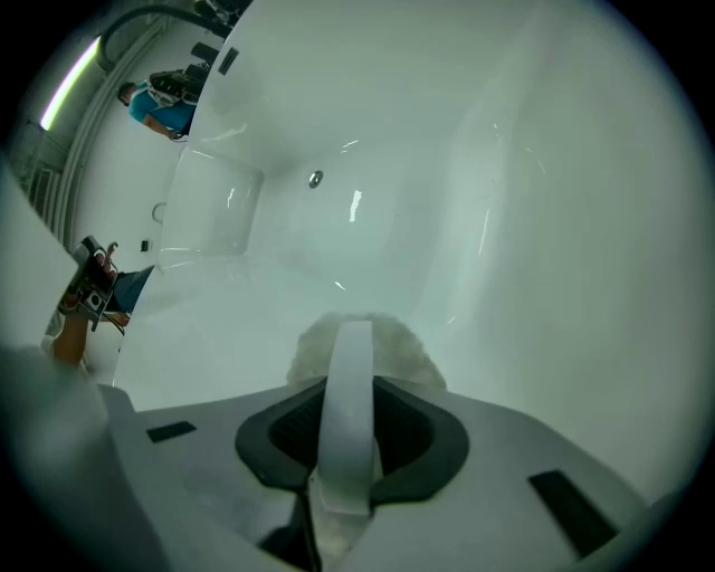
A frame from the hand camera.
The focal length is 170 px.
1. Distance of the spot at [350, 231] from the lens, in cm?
Approximately 43.1 centimeters
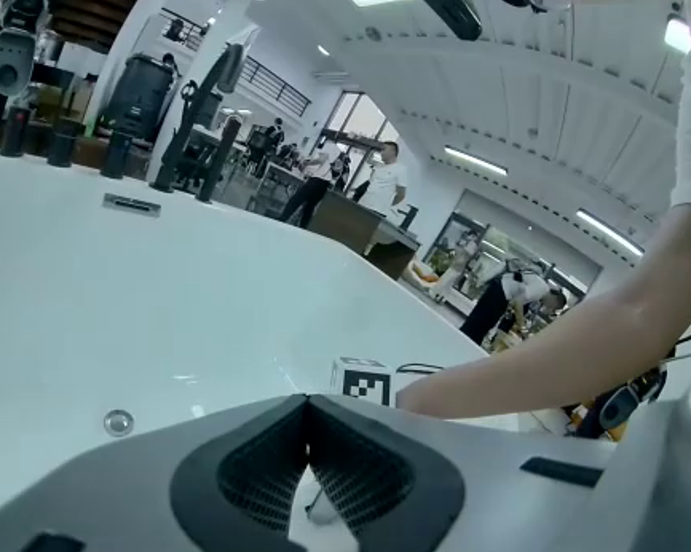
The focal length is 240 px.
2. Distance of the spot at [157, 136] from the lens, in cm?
Approximately 209.5 centimeters
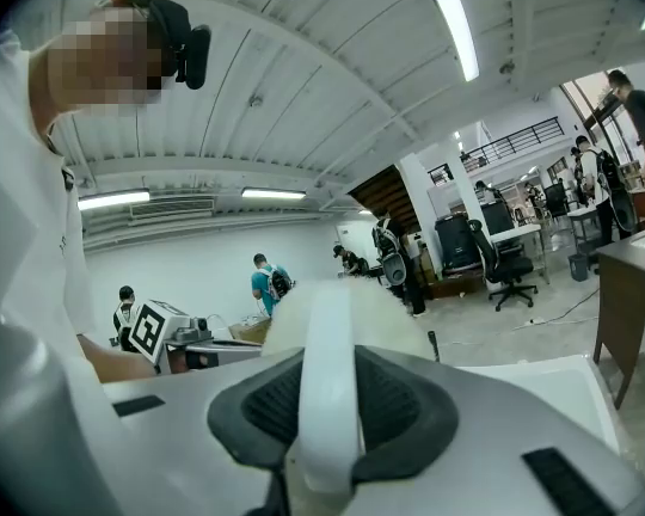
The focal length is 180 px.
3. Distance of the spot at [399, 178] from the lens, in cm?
Approximately 361.9 centimeters
